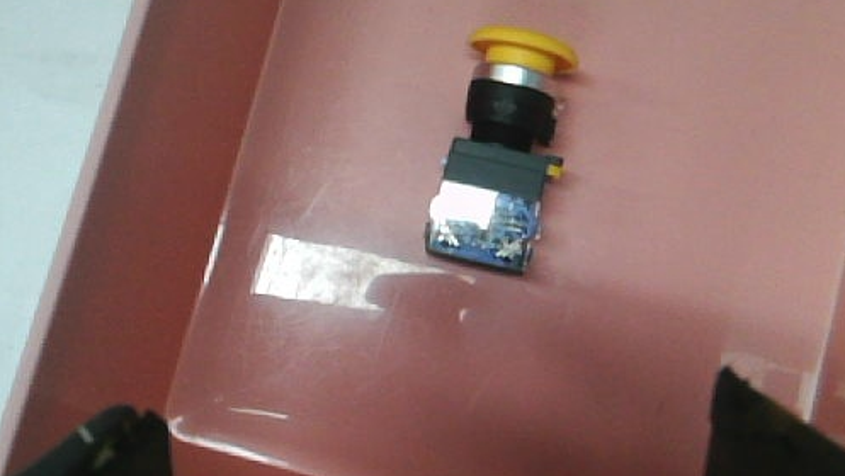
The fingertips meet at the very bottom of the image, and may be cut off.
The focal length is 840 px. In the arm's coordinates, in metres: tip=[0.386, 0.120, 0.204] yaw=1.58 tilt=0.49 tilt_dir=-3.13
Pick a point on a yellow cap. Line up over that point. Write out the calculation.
Yellow cap: pixel (507, 46)
Where the gripper would land: (437, 392)
Error right in the picture ≈ 0.025 m
Error up in the picture ≈ 0.112 m
Picture right, in the arm's axes = (cos(yaw), sin(yaw)) = (cos(1.58), sin(1.58)) = (-0.009, 1.000)
Picture up, in the arm's axes = (-sin(yaw), cos(yaw)) = (-1.000, -0.009)
Move = error right × picture right + error up × picture up = 0.025 × (-0.009, 1.000) + 0.112 × (-1.000, -0.009) = (-0.112, 0.024) m
New position = tip + move = (0.386, 0.120) + (-0.112, 0.024) = (0.274, 0.144) m
Length of the move = √((-0.112)² + 0.024²) = 0.115 m
Already lined up (within 0.02 m)? 0.115 ≥ 0.02, so no
